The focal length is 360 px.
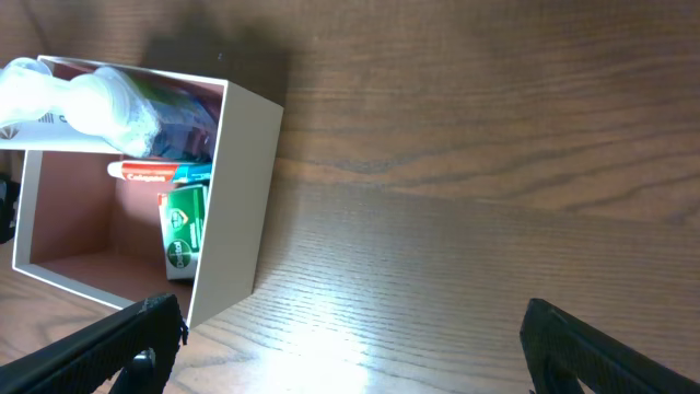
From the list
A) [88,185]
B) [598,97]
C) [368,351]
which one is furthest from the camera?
[88,185]

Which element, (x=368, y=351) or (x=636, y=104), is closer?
(x=636, y=104)

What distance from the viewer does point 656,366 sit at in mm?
62

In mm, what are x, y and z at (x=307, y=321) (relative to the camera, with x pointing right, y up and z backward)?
(-37, -120, -337)

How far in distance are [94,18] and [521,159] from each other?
1.541ft

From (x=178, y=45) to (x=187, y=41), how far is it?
0.011m

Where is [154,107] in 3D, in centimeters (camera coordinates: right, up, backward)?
(-14.4, 6.6, -26.5)

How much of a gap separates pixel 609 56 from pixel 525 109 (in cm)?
6.9

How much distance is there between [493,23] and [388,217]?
0.596ft

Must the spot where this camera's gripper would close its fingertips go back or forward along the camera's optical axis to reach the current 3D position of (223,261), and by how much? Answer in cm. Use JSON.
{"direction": "forward", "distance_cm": 19.5}

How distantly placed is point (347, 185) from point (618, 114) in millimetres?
219

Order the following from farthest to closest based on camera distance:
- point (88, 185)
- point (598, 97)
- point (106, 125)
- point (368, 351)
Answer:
point (88, 185) > point (368, 351) > point (598, 97) > point (106, 125)

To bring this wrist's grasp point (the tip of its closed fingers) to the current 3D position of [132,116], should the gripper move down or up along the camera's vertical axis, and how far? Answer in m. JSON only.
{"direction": "up", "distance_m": 0.091}

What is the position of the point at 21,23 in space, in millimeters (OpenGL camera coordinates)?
(-390, 206, -423)

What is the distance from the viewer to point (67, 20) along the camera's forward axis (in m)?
0.405

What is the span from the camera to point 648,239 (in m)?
0.263

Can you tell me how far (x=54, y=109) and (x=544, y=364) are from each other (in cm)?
29.7

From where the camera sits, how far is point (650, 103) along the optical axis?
0.854 feet

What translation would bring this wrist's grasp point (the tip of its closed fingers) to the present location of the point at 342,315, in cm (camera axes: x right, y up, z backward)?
(-0.3, -7.6, -23.3)

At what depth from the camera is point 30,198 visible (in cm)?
31.4

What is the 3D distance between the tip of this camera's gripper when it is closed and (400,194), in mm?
224

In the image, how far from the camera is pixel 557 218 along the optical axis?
27.9 centimetres

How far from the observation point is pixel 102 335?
0.232 ft

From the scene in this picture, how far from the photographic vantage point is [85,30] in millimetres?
399

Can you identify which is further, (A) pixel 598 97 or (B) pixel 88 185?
(B) pixel 88 185

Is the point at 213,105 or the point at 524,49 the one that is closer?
the point at 524,49

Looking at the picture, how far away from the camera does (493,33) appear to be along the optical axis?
288 mm
